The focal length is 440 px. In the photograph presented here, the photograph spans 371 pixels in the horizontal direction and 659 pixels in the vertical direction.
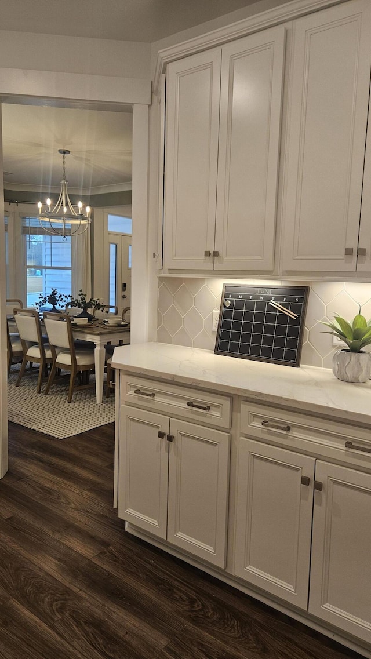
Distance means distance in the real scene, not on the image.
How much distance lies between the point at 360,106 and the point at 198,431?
1508 mm

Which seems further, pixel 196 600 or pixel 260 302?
pixel 260 302

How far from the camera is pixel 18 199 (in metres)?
7.47

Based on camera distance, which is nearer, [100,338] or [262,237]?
[262,237]

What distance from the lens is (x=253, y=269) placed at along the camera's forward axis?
2080 mm

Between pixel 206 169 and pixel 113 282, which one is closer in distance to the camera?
pixel 206 169

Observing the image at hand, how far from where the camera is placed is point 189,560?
2.14 metres

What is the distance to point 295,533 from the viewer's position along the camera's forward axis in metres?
1.72

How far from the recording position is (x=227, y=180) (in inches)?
83.7

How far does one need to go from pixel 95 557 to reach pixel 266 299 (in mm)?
1571

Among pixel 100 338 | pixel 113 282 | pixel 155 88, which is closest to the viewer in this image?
pixel 155 88

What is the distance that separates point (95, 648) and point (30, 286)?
22.4 ft

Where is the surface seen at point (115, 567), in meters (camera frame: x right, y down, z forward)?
(-0.34, 1.15, 2.12)

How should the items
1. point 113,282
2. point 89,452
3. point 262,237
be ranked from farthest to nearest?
1. point 113,282
2. point 89,452
3. point 262,237

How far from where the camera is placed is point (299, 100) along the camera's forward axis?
1900 mm

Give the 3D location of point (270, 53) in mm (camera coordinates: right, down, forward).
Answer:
(377, -1226, 1954)

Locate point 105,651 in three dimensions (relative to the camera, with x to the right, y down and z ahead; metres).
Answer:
(-0.30, 1.20, 1.65)

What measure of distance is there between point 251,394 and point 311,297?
0.70 meters

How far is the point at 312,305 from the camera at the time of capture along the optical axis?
2188 mm

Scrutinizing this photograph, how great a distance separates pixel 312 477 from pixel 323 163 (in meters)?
1.28

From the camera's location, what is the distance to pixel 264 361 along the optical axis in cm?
230

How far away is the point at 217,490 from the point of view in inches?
76.3

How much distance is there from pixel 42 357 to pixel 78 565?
3433 mm
